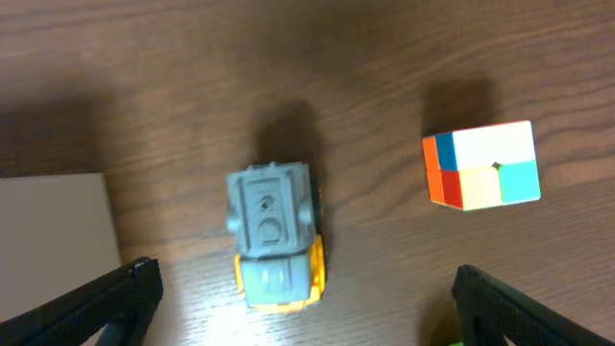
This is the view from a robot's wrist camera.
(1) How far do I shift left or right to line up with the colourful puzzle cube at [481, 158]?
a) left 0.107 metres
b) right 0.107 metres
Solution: b
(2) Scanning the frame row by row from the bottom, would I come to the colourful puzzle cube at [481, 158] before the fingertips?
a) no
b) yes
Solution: a
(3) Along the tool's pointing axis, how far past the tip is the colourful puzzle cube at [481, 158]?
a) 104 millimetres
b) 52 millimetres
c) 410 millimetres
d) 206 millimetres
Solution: a
